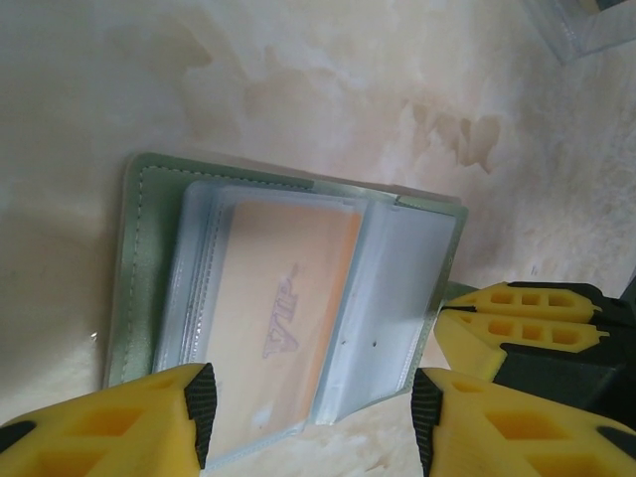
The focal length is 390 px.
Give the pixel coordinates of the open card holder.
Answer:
[134,268]

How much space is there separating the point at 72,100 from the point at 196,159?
0.100ft

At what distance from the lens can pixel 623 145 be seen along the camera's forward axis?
1.148 ft

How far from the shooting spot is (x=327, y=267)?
0.449ft

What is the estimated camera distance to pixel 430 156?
0.557 feet

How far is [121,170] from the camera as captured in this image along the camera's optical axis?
0.305 ft

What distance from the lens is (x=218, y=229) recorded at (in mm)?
106

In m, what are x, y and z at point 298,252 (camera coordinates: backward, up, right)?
(-0.126, -0.004, -0.004)

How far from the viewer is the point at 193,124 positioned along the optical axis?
0.100 m

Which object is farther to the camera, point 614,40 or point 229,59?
point 614,40

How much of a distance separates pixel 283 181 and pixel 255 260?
0.027 m

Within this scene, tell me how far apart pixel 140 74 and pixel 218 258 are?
4.9 cm

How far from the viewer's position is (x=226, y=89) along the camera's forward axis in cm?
10.3

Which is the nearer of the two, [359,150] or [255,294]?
[255,294]

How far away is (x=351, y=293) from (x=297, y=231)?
4.3 cm

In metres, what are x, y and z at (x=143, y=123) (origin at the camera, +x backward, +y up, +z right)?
(-0.092, 0.028, -0.040)

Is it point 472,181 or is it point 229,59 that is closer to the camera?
point 229,59

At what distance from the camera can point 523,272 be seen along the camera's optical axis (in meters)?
0.289
